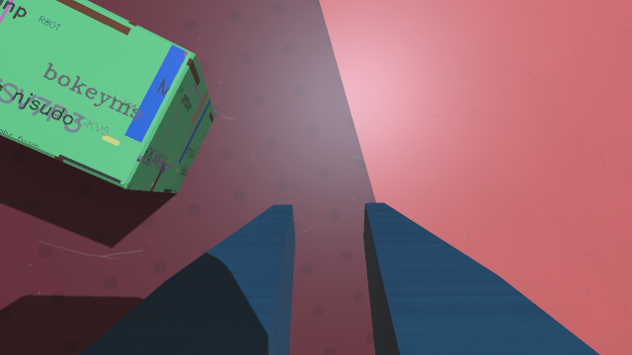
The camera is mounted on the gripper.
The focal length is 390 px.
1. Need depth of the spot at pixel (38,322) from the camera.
17.0 cm
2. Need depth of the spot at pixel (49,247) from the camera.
17.3 cm
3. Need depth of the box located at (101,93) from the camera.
10.2 cm
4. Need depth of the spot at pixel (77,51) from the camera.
10.1 cm
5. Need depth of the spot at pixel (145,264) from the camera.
18.0 cm
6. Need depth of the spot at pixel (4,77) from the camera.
9.8 cm
